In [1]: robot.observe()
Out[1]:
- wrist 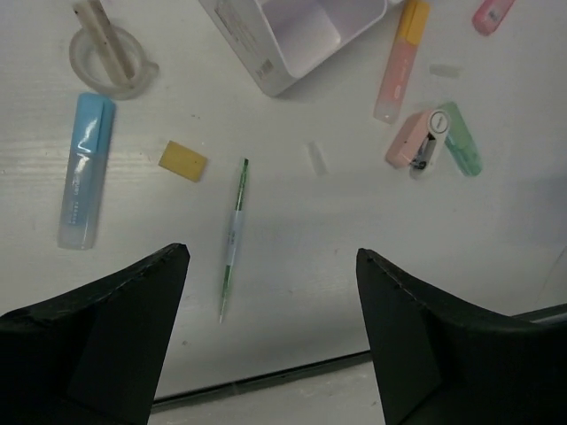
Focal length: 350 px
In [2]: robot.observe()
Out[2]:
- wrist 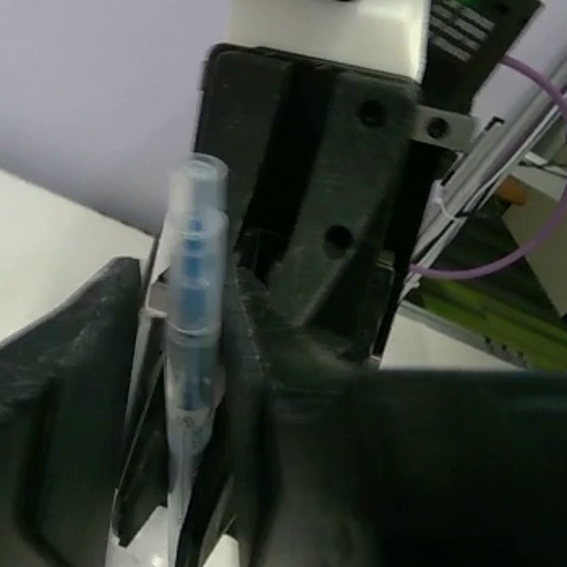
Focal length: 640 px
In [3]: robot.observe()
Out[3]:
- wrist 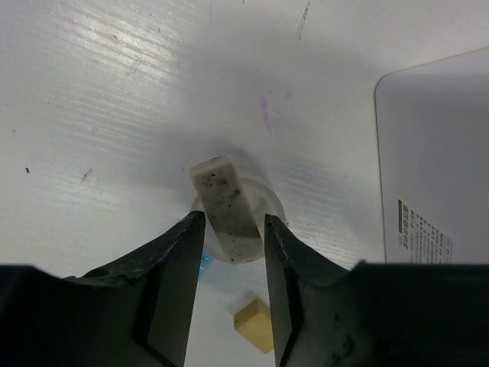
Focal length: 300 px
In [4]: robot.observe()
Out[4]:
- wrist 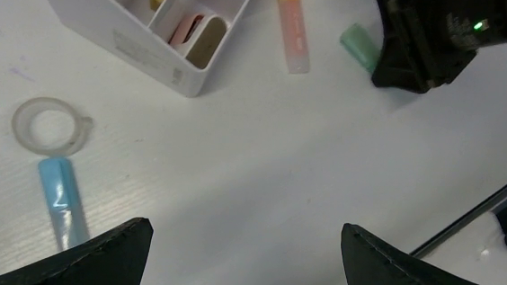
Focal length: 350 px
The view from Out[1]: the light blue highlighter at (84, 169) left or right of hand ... left
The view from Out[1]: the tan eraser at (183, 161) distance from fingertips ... 6 inches
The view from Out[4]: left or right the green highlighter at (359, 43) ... right
